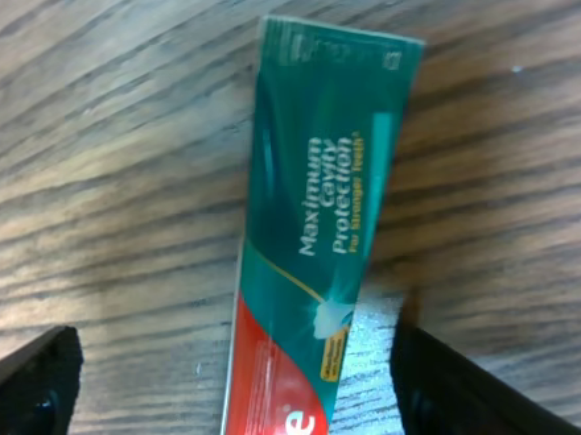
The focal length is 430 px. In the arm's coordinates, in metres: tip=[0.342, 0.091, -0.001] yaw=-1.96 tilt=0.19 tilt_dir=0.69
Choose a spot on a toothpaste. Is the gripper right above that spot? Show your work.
Toothpaste: at (337, 71)
Where the gripper would land: (228, 353)
Offset right in the picture ≈ 0.017 m
Offset up in the picture ≈ 0.060 m
Picture right, in the arm's axes = (cos(yaw), sin(yaw)) = (cos(-1.96), sin(-1.96)) = (-0.379, -0.925)
Picture up, in the arm's axes = (-sin(yaw), cos(yaw)) = (0.925, -0.379)
Move = offset right × picture right + offset up × picture up = 0.017 × (-0.379, -0.925) + 0.060 × (0.925, -0.379) = (0.049, -0.038) m
Target = tip + move = (0.342, 0.091) + (0.049, -0.038) = (0.391, 0.053) m
Length of the move = √(0.049² + (-0.038)²) = 0.062 m
Lined up (within 0.02 m)? 0.062 ≥ 0.02, so no
